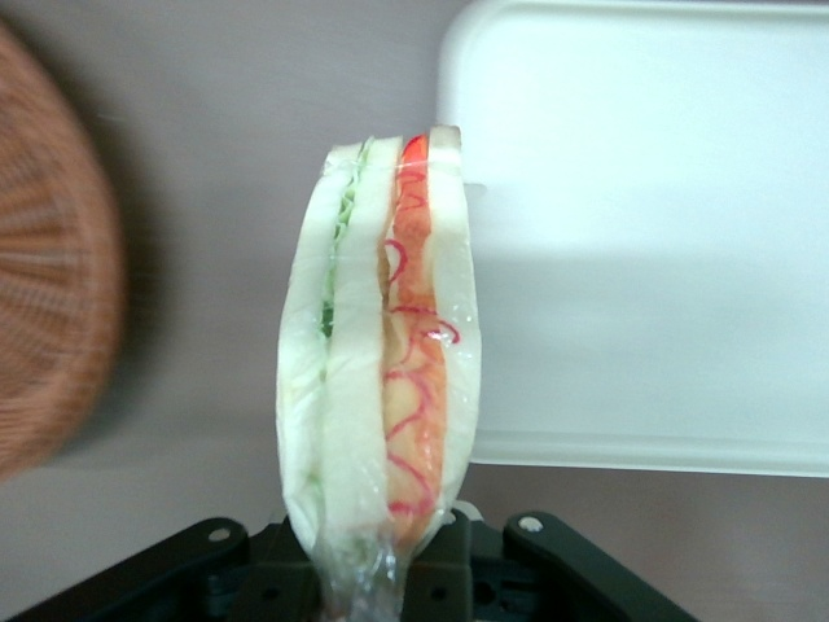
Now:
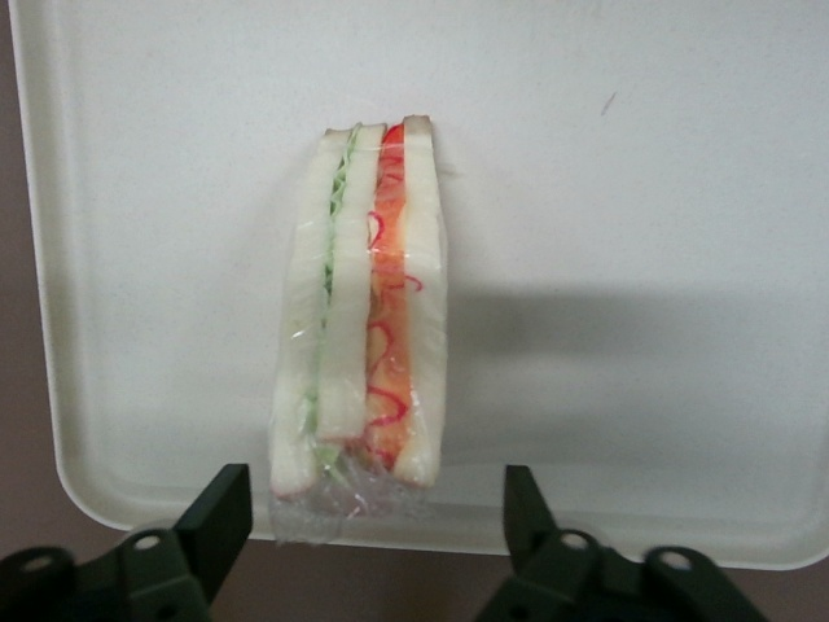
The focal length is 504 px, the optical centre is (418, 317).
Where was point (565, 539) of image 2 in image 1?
on the gripper
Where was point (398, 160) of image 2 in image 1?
moved
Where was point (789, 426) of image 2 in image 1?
out of view
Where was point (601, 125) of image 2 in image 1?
out of view
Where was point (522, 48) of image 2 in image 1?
out of view
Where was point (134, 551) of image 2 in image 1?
on the gripper
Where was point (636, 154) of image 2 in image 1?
out of view
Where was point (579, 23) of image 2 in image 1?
out of view
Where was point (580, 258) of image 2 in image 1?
out of view
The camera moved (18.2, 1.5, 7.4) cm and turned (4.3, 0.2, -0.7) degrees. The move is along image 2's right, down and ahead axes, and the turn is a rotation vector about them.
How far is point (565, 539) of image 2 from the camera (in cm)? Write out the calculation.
Same point in image 1: it moves with the camera, so can't triangulate
Depth: about 10.9 cm
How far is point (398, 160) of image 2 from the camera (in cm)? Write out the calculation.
Same point in image 1: it moved, so can't triangulate
Depth: about 18.9 cm
